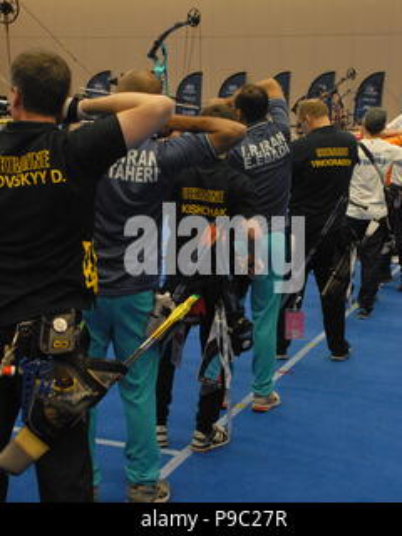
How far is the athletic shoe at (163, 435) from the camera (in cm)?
389.0
